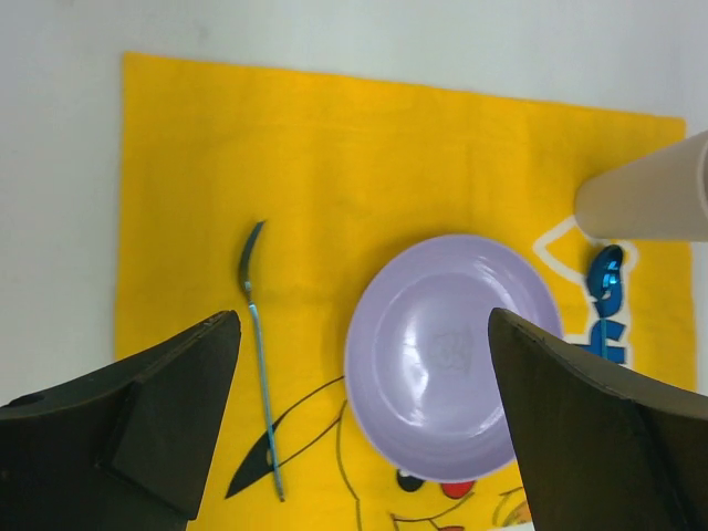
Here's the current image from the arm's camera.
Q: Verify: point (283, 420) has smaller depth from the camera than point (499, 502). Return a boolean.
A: true
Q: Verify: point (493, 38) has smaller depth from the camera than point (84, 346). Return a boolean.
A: false
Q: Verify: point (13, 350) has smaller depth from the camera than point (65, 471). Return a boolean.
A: false
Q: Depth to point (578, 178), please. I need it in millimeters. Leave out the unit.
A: 417
